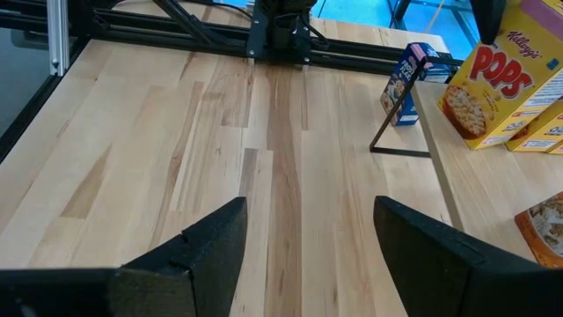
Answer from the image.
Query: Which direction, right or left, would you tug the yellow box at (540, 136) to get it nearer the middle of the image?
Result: left
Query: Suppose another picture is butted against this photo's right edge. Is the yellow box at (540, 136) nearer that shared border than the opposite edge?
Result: yes
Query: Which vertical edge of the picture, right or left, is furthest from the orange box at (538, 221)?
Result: left
